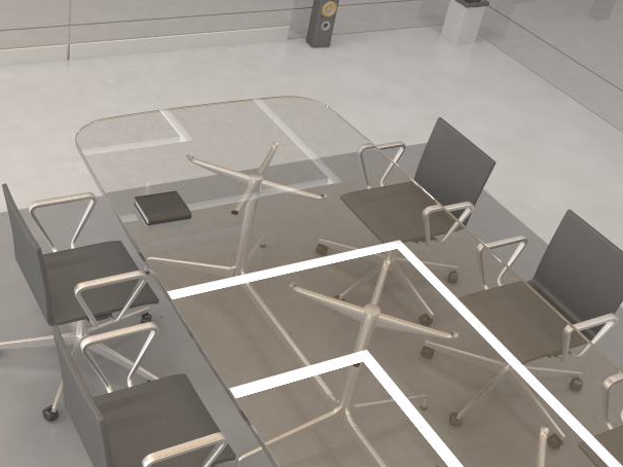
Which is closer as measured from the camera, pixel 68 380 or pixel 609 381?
pixel 68 380

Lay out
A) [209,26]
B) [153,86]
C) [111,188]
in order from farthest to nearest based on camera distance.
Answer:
[209,26], [153,86], [111,188]

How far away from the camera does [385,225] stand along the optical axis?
3773 mm

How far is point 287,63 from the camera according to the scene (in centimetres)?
654

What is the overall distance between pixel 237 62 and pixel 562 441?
163 inches

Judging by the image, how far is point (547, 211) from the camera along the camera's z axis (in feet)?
18.1

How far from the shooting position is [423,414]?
2.94 metres

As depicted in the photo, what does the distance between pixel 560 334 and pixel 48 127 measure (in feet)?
10.7

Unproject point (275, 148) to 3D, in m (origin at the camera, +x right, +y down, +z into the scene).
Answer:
(-0.17, -0.38, 4.12)

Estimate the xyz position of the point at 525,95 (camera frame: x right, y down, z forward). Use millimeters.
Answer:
(1568, -1016, 6807)

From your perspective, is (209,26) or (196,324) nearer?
(196,324)

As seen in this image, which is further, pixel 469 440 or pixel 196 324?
pixel 196 324

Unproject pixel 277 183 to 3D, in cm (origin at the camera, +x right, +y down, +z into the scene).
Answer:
(-15, -21, 388)

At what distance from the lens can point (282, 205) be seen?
3760mm

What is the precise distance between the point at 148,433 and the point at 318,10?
4.34 metres

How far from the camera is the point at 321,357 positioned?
307 centimetres

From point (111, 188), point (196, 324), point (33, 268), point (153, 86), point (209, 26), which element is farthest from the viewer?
point (209, 26)

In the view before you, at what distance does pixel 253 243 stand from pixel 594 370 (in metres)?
1.32

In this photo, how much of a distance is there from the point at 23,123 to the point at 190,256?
238 cm

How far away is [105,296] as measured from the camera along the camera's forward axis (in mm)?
3546

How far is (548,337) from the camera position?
11.1 feet

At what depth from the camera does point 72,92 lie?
567 centimetres

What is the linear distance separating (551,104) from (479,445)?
14.3ft
